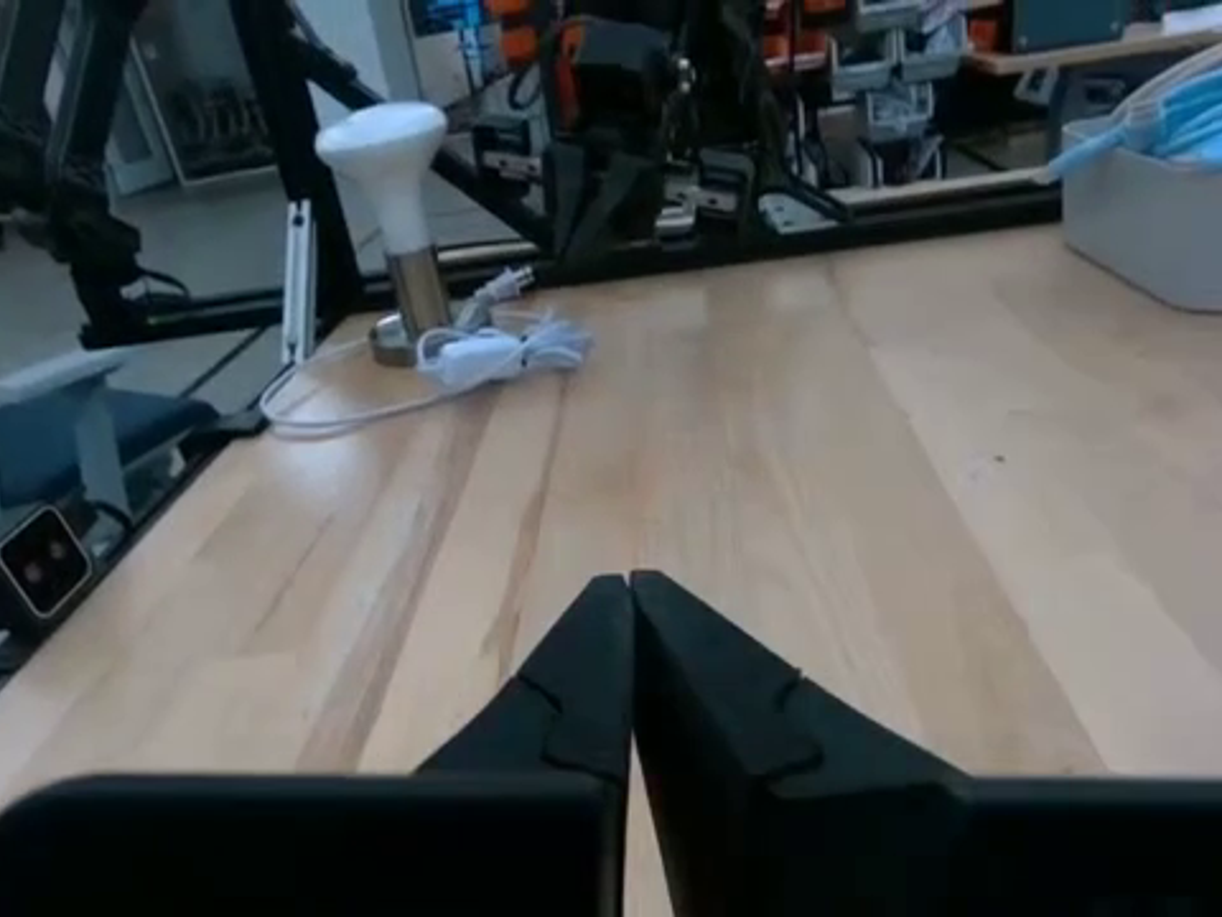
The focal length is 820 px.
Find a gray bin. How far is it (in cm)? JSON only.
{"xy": [1187, 230], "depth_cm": 45.2}
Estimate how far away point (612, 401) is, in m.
0.509
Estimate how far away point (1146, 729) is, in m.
0.242
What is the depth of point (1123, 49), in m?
1.920
